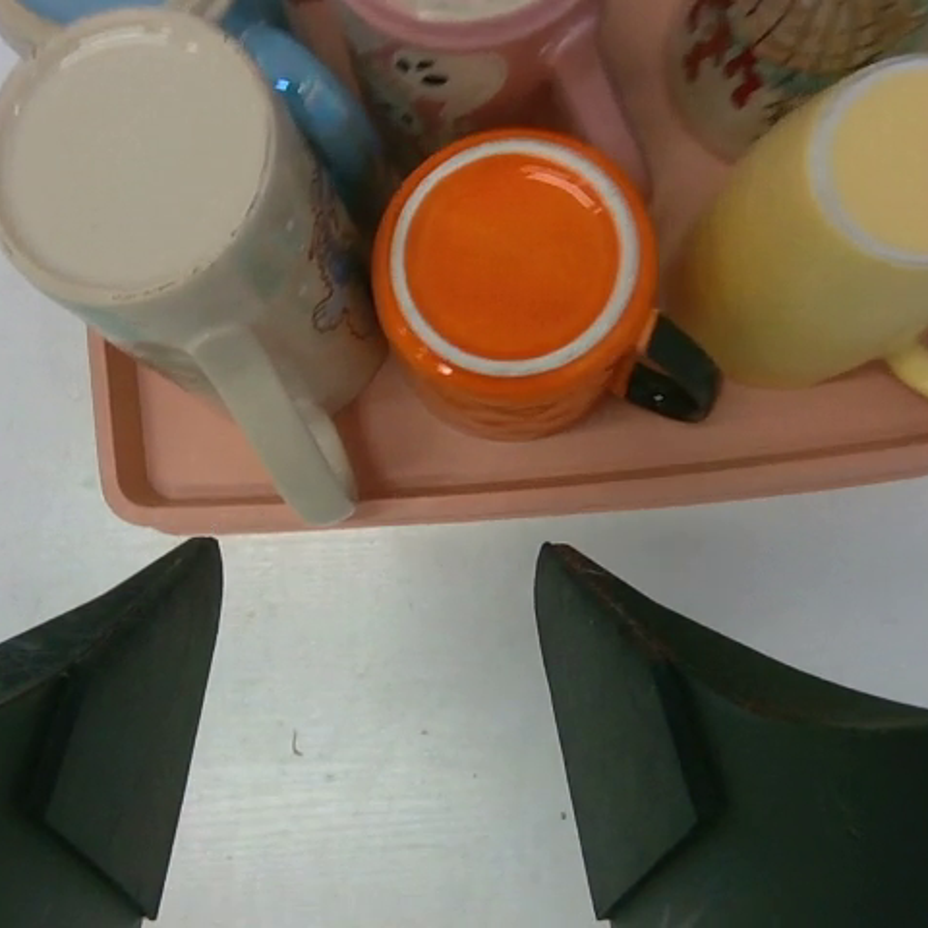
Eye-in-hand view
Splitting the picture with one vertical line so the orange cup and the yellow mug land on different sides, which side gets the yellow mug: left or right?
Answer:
right
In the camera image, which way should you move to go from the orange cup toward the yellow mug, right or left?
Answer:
right
